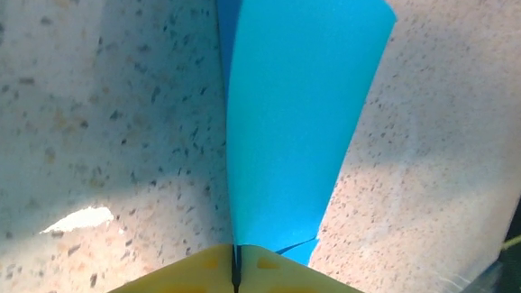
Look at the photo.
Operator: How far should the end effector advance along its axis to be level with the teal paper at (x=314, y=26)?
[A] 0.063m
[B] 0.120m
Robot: [A] 0.063m
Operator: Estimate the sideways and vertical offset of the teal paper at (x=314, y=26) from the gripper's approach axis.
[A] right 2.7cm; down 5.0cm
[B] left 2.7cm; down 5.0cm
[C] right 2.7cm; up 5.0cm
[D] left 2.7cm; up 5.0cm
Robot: [C] right 2.7cm; up 5.0cm
